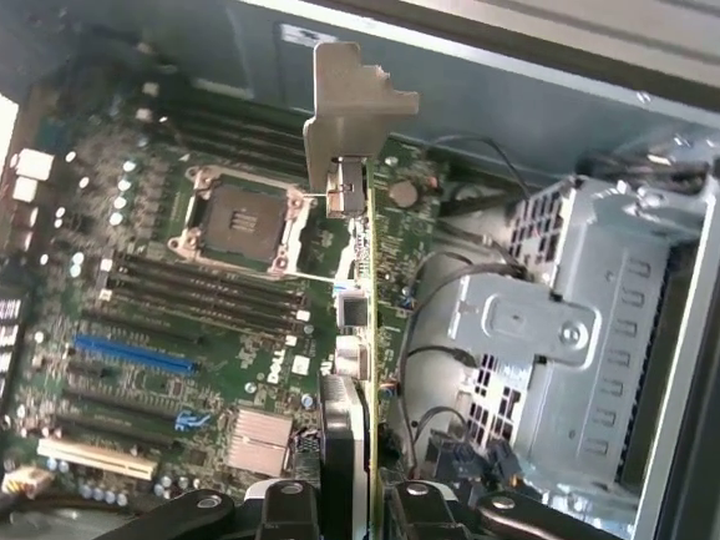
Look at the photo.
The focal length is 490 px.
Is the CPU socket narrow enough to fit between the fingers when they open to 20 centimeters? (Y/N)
Y
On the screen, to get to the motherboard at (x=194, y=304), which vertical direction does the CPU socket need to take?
down
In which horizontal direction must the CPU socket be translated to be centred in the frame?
right
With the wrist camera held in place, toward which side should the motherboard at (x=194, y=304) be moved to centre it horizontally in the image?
right
